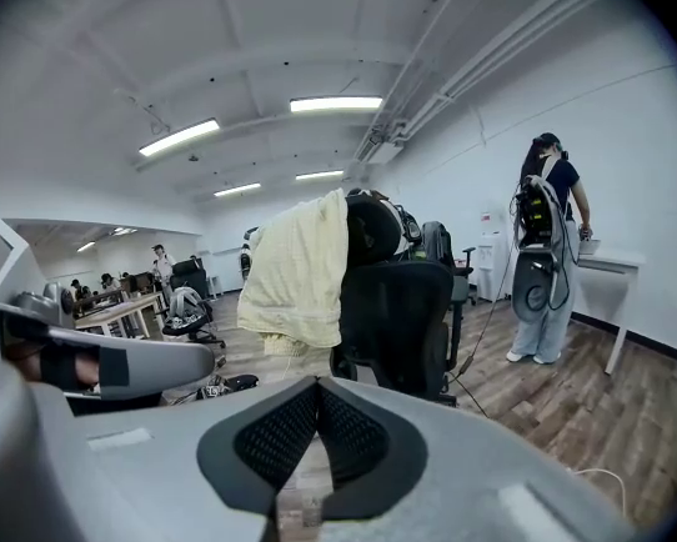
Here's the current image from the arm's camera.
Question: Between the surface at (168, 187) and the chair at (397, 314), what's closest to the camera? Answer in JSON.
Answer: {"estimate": "chair at (397, 314)"}

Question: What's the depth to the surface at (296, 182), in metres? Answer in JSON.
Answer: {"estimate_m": 5.08}

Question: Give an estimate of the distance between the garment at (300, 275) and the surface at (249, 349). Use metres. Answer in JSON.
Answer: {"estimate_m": 2.07}

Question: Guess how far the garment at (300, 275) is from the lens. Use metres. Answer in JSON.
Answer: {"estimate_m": 0.23}

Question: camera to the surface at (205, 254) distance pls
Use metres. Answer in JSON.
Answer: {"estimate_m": 4.58}

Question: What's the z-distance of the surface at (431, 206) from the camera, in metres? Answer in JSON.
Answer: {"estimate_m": 3.32}

